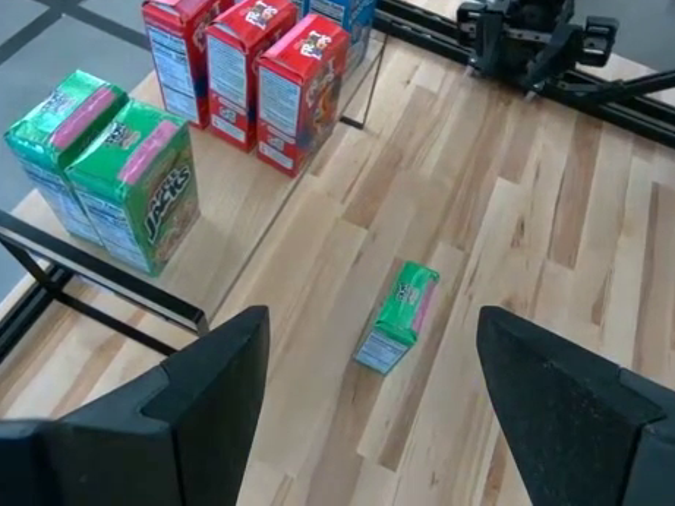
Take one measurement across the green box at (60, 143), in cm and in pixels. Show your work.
Real span: about 9.6 cm
Edges: (49, 205), (73, 74)
Span in the image = sqrt((73 - 49)^2 + (205 - 74)^2) = 133 px
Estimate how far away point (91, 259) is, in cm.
35.1
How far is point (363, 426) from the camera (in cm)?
49.1
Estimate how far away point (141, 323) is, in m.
0.513
